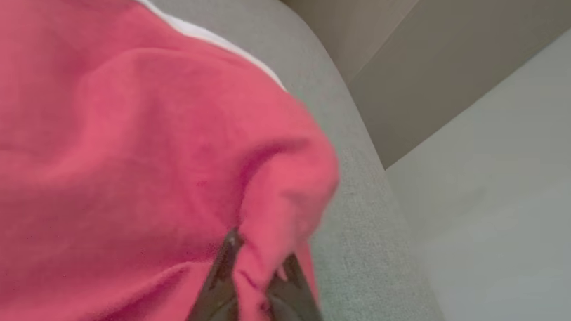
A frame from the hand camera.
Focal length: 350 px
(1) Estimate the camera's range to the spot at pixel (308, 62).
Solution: The range from the camera to the spot at pixel (308, 62) is 0.33 metres.
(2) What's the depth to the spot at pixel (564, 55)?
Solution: From the lens, the spot at pixel (564, 55) is about 0.43 metres away.
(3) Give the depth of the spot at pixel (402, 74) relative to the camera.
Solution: Seen from the camera, the spot at pixel (402, 74) lies at a depth of 0.41 metres.
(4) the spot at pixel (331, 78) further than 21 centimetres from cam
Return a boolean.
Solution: True
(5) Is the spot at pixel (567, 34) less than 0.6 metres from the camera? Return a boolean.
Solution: True
